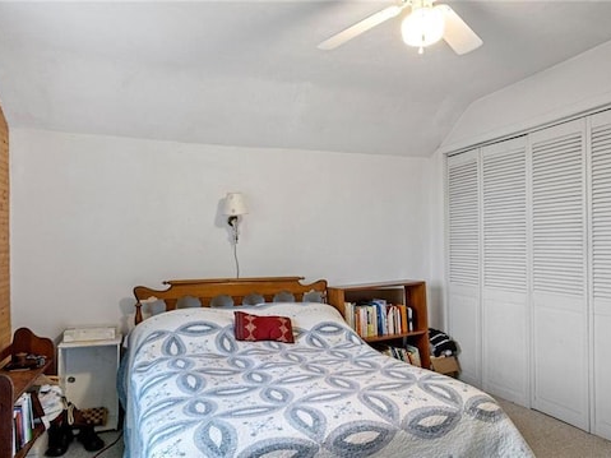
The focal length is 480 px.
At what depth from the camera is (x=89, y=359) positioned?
3.22 m

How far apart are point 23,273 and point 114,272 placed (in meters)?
0.55

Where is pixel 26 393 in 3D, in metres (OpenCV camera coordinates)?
(-1.50, 0.89, 2.65)

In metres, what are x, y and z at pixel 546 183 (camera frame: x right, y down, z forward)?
(1.67, -0.32, 3.30)

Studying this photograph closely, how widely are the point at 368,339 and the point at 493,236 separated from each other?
1270 millimetres

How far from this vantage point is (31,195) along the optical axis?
3.30 m

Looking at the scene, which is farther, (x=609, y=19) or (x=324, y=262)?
(x=324, y=262)

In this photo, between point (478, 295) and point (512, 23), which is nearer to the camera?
point (512, 23)

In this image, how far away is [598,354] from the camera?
2936mm

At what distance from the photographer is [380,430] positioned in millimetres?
1849

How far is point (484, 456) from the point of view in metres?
2.01

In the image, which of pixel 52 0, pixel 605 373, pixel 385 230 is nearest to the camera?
pixel 52 0

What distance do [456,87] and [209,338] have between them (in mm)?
2483

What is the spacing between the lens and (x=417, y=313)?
13.1 ft

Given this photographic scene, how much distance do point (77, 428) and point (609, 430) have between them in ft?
10.8

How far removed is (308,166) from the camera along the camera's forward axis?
4.05m

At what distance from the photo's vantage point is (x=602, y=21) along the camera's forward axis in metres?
2.53

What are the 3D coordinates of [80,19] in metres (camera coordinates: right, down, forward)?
(-1.11, -1.04, 2.44)

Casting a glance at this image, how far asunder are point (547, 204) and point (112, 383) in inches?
125

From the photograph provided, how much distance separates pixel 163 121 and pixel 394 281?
7.56 feet

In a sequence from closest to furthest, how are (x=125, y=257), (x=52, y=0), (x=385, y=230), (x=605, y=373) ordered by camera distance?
(x=52, y=0) < (x=605, y=373) < (x=125, y=257) < (x=385, y=230)

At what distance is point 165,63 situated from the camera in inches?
117
